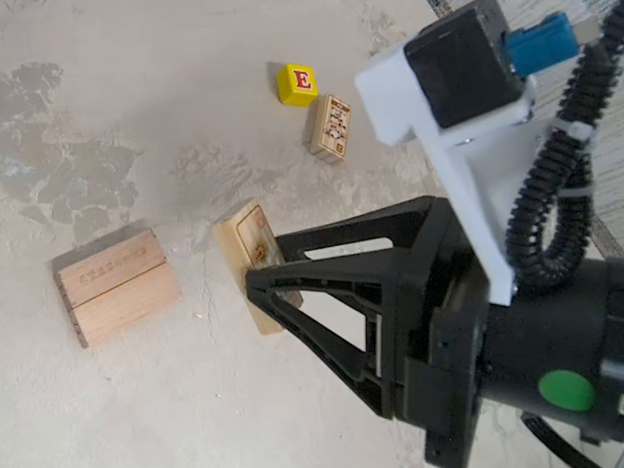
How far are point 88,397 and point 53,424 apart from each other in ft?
0.09

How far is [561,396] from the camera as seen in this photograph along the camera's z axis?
0.21 m

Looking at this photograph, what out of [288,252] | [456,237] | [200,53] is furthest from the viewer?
[200,53]

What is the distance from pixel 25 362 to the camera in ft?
0.98

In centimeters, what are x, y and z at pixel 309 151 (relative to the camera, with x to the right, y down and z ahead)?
(-0.8, -7.1, 49.4)

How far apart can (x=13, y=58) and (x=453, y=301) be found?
13.12 inches

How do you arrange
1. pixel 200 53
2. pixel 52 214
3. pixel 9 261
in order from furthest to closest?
pixel 200 53, pixel 52 214, pixel 9 261

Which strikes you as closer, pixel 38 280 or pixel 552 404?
pixel 552 404

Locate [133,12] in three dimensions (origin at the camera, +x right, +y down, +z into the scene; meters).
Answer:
(-0.154, -0.180, 0.424)

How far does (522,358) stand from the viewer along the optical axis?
215 millimetres

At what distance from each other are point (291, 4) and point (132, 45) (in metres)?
0.19

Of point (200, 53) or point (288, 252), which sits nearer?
point (288, 252)

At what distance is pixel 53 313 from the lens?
318mm

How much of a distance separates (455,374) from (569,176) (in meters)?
0.07

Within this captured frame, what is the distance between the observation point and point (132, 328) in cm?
34.8

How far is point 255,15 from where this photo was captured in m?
0.51

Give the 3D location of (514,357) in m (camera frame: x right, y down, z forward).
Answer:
(0.066, 0.039, 0.216)

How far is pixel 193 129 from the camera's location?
42.6 centimetres

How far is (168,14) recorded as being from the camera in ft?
1.46

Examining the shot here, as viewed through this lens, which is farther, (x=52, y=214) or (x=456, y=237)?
(x=52, y=214)

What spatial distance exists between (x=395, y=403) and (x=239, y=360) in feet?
0.59

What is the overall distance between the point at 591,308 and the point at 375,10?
482 mm

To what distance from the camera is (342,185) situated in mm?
506
